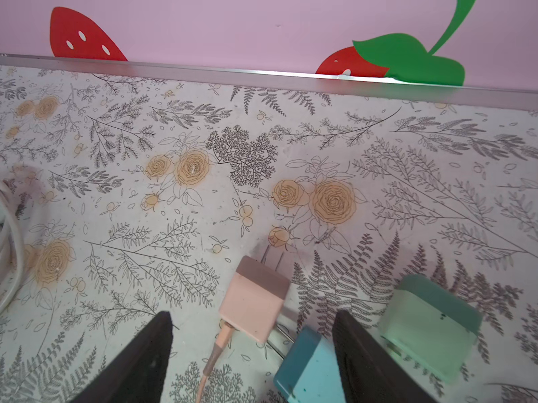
**If this photo were flipped top-to-bottom, would the green plug seen at (430, 331) be to the left or right of the pink plug seen at (253, 301)?**
right

**If rows were numbered upward starting from the bottom edge, which of the blue plug seen at (309, 366) or the pink plug seen at (253, 301) would be in a lower-numbered row?**
the blue plug

**Starting at the middle of the photo, does the path to the green plug seen at (430, 331) head away from or towards the left border?**
away from

